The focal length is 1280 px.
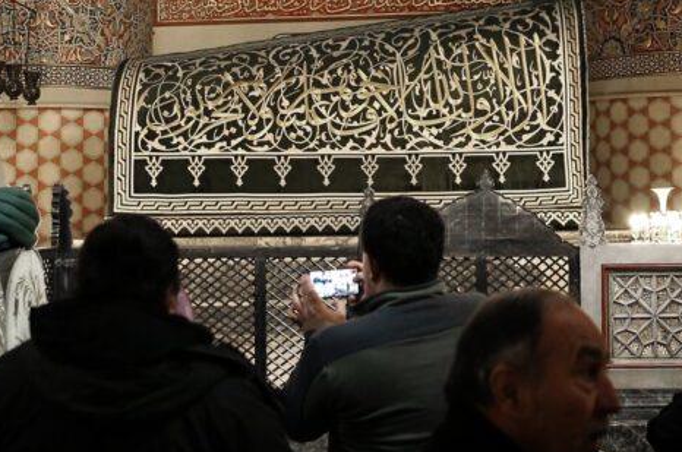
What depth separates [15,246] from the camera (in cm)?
434

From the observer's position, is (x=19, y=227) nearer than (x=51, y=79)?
Yes

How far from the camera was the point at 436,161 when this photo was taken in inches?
332

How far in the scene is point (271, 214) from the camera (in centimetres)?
849

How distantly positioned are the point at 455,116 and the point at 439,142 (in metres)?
0.22

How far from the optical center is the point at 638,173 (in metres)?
10.7

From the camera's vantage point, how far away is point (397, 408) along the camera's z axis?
2.27 meters

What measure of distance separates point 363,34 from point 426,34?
47 centimetres

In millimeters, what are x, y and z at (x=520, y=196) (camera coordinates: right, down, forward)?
(1158, -189, 8255)

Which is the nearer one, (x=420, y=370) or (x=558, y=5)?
(x=420, y=370)

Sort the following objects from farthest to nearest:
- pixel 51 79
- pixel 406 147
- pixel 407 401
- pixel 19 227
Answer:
pixel 51 79
pixel 406 147
pixel 19 227
pixel 407 401

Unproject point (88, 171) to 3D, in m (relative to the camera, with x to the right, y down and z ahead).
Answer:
(-2.19, -0.47, 11.25)

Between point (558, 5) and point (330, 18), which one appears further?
point (330, 18)

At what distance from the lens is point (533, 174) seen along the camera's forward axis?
327 inches

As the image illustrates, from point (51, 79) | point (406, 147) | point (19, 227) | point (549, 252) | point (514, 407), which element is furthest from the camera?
point (51, 79)

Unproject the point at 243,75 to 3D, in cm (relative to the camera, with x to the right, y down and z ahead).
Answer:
(-67, -105, 890)

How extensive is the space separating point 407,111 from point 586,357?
7.05 m

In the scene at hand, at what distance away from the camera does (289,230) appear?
8428mm

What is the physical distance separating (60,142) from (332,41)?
128 inches

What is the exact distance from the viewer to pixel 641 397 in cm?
557

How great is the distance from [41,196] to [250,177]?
322 centimetres

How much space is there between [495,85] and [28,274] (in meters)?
4.87

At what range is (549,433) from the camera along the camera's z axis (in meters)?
1.53
